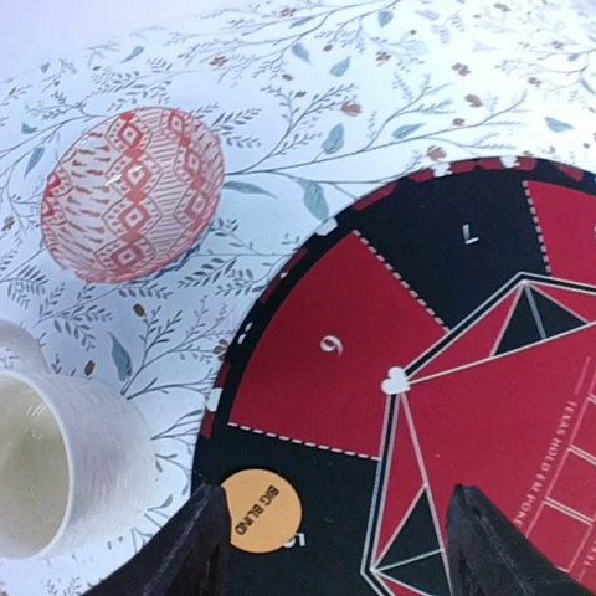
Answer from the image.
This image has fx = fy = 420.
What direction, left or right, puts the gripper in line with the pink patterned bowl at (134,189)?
left
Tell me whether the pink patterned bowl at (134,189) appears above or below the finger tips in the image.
above
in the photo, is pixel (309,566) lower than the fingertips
yes
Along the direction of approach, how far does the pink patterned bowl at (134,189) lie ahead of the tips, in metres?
0.201
